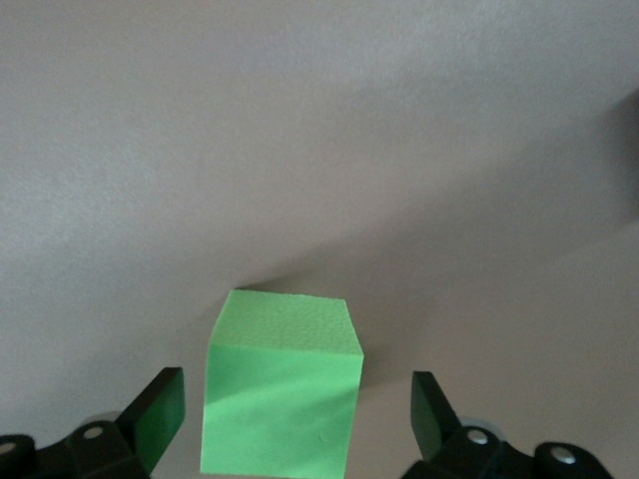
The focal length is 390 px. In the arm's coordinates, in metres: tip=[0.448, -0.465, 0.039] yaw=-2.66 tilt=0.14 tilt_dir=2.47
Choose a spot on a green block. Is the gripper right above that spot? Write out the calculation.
Green block: pixel (285, 359)
Spot straight below the gripper: (298, 390)
Offset right in the image ≈ -0.004 m
Offset up in the image ≈ 0.025 m
Image right, in the arm's axes = (cos(yaw), sin(yaw)) = (cos(-2.66), sin(-2.66)) = (-0.886, -0.463)
Image up, in the arm's axes = (-sin(yaw), cos(yaw)) = (0.463, -0.886)
Move = offset right · image right + offset up · image up = -0.004 · (-0.886, -0.463) + 0.025 · (0.463, -0.886) = (0.015, -0.020) m
New position = tip + move = (0.448, -0.465) + (0.015, -0.020) = (0.463, -0.485) m
Length of the move = √(0.015² + (-0.020)²) = 0.025 m
Lined up (within 0.02 m)? 0.025 ≥ 0.02, so no
